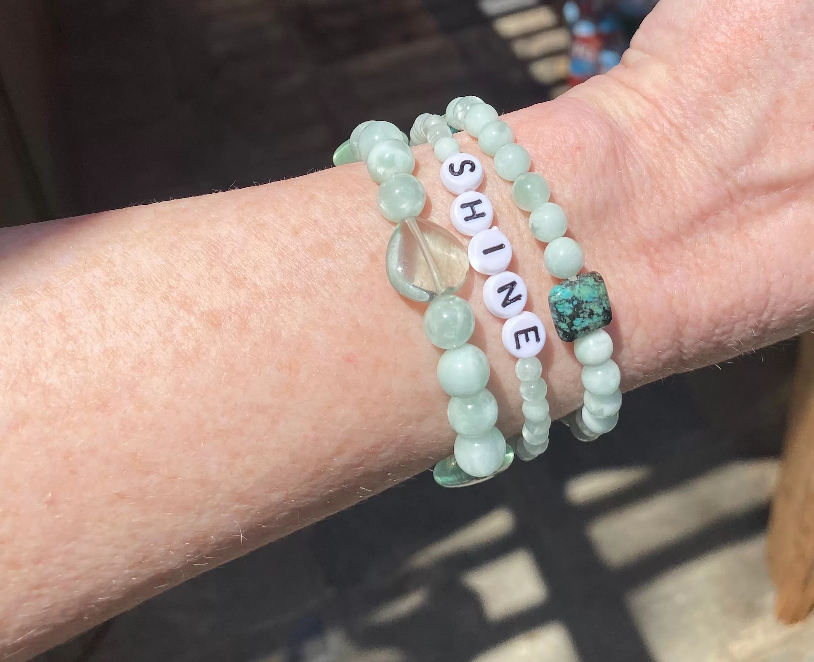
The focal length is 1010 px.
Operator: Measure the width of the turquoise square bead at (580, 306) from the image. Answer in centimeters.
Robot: Roughly 1.1 cm
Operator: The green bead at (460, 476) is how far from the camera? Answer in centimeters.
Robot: Roughly 16.6 cm
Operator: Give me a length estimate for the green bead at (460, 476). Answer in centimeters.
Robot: Roughly 1.4 cm
